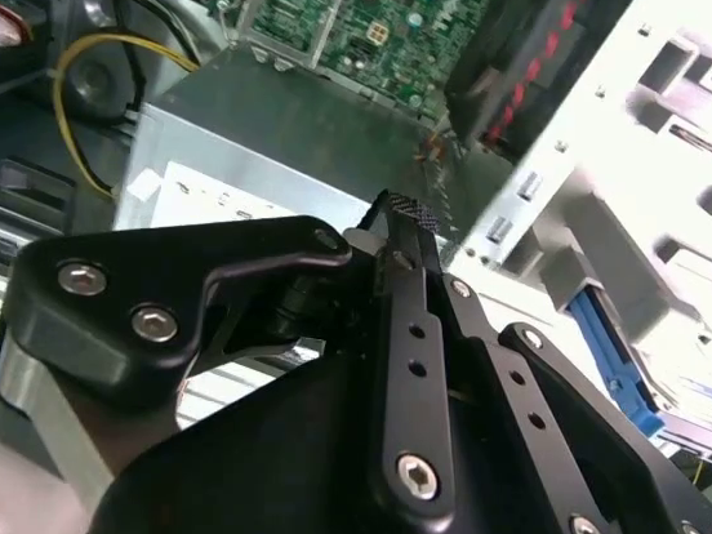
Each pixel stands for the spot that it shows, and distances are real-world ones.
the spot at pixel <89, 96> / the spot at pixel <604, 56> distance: 32.4 cm
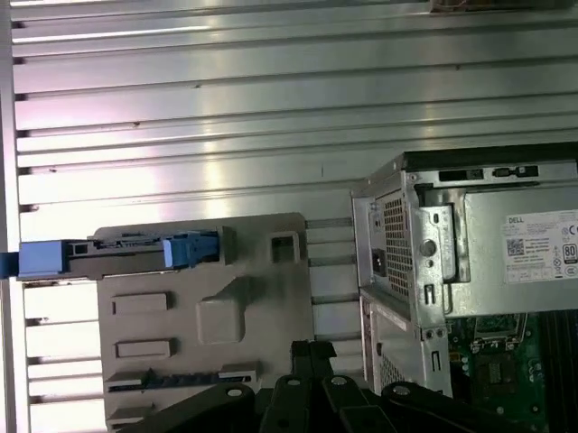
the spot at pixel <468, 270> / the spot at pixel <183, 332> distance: 27.4 cm
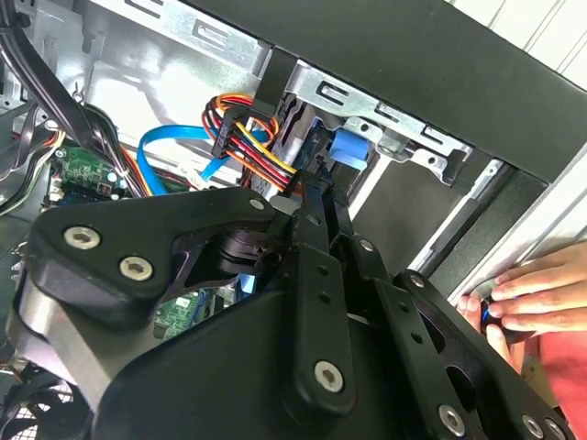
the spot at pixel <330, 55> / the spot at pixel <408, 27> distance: 2.7 cm
